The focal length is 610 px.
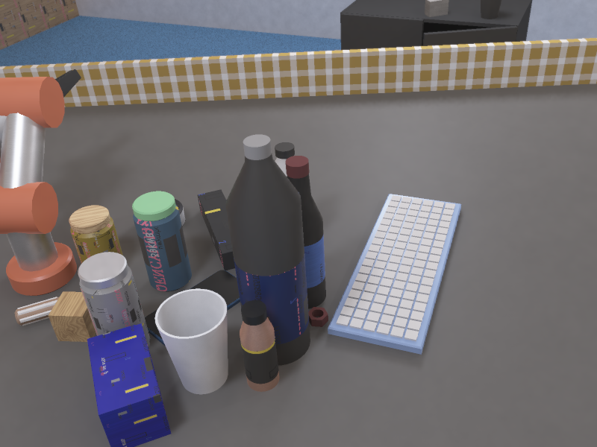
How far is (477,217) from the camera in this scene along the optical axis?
3.484 feet

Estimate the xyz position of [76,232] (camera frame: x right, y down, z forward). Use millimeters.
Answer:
(-334, 13, 923)

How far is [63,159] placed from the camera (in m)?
1.326

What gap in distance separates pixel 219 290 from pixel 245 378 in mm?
174

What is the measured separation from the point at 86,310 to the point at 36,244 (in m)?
0.158

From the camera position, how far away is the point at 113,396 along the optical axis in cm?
69.3

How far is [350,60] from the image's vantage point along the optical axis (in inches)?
57.92

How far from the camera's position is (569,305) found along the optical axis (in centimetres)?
87.3

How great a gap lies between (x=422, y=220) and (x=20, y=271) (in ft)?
2.141

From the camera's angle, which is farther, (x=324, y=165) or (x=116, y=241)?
(x=324, y=165)

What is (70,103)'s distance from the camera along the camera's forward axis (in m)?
1.555

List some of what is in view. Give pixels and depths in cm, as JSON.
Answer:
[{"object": "jar", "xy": [93, 232], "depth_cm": 92.2}]

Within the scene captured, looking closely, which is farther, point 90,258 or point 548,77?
point 548,77

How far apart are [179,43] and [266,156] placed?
3.682 m

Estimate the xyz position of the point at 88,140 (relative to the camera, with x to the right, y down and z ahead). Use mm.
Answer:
(-478, -190, 1396)

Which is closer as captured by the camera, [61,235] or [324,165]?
[61,235]

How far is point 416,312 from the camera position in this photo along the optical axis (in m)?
0.855

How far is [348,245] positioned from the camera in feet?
3.338
